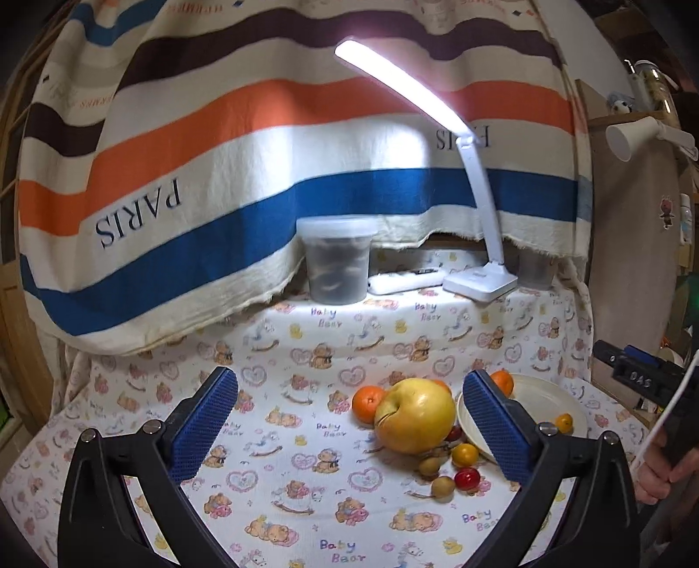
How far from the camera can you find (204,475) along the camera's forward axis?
21.3 cm

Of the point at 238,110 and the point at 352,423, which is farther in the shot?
the point at 352,423

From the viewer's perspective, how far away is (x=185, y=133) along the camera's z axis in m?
0.222

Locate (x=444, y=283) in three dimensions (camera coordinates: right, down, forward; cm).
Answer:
(14.3, -1.3, 38.2)

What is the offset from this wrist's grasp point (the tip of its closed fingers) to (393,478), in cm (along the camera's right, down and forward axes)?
(4.8, 16.1, 9.9)

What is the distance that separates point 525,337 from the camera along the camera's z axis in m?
0.369

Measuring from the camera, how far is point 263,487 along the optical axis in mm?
213

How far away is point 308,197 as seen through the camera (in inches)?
13.70

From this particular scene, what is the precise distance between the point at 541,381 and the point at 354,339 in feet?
1.004

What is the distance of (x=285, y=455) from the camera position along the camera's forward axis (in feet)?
0.861

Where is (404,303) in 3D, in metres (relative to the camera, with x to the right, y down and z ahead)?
(0.074, 0.014, 0.341)

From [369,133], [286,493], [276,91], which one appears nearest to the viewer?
[286,493]

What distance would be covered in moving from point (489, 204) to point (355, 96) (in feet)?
0.783

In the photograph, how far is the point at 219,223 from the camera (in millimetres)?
258

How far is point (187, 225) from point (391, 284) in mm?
274

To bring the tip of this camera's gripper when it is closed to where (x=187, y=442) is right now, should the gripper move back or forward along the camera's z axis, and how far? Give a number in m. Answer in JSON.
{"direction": "back", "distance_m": 0.067}

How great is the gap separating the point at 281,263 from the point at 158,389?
27.3cm

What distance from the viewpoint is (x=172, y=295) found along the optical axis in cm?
25.8

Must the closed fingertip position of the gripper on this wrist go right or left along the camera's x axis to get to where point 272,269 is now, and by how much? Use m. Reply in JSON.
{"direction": "left", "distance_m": 0.086}

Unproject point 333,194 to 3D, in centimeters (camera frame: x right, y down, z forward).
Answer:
(-2.0, -13.9, 36.5)

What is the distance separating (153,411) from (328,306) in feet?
1.026

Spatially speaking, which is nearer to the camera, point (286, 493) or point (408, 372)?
point (286, 493)

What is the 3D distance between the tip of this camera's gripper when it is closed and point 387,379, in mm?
241

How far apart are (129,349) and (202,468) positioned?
0.166m

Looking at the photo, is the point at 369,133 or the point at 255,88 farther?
the point at 369,133

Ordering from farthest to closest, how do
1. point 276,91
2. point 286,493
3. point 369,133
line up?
point 369,133, point 276,91, point 286,493

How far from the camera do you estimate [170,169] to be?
231 millimetres
